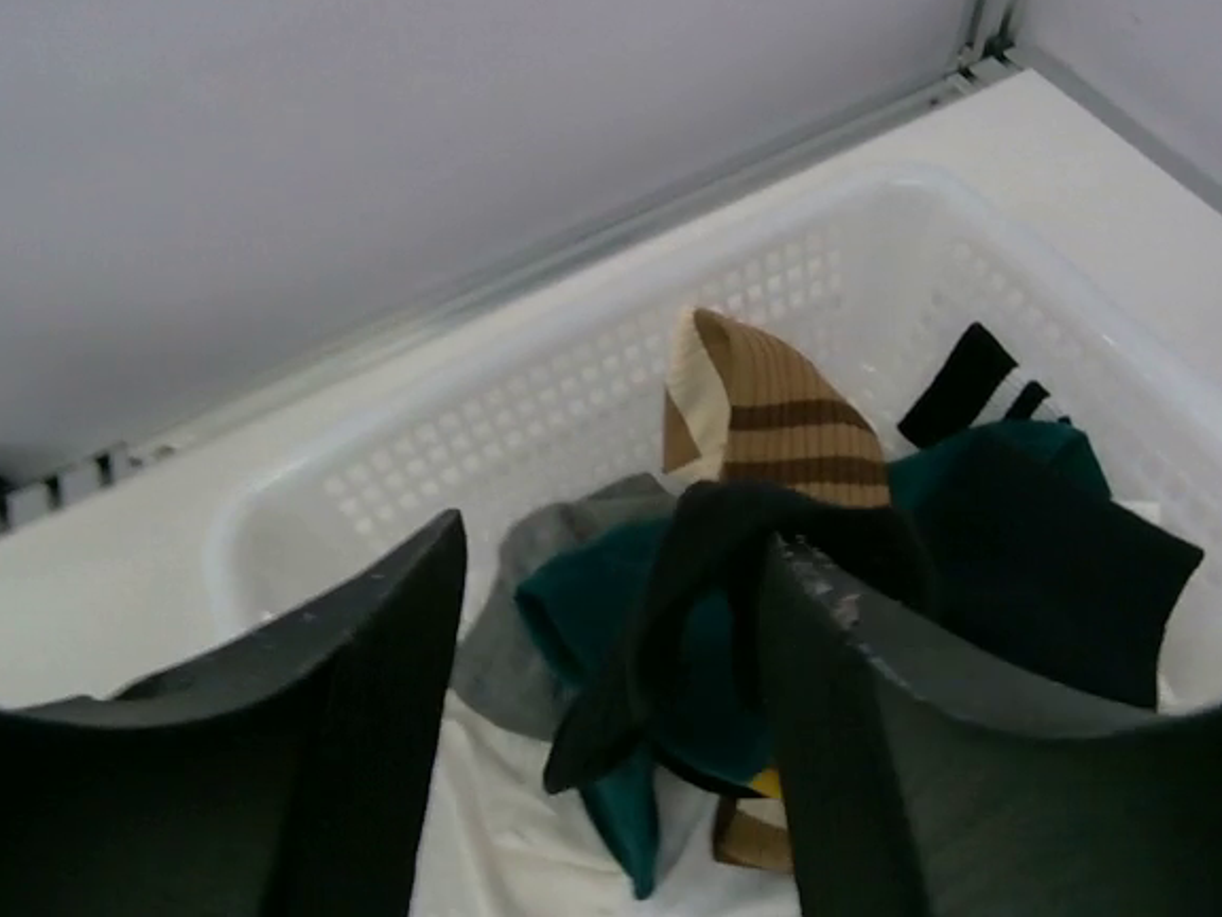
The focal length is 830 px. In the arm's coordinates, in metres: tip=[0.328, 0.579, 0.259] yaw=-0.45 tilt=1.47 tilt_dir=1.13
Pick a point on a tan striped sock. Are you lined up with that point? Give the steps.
Tan striped sock: pixel (764, 419)
Where the gripper would land if it went straight down: (655, 753)
Error right in the picture ≈ 0.049 m
Error up in the picture ≈ 0.126 m
Picture right, in the arm's axes = (cos(yaw), sin(yaw)) = (cos(-0.45), sin(-0.45)) = (0.900, -0.435)
Picture up, in the arm's axes = (-sin(yaw), cos(yaw)) = (0.435, 0.900)
Move = error right × picture right + error up × picture up = 0.049 × (0.900, -0.435) + 0.126 × (0.435, 0.900) = (0.099, 0.092) m
Target = tip + move = (0.328, 0.579) + (0.099, 0.092) = (0.427, 0.671) m
Length of the move = √(0.099² + 0.092²) = 0.135 m
Lined up (within 0.02 m)? 0.135 ≥ 0.02, so no
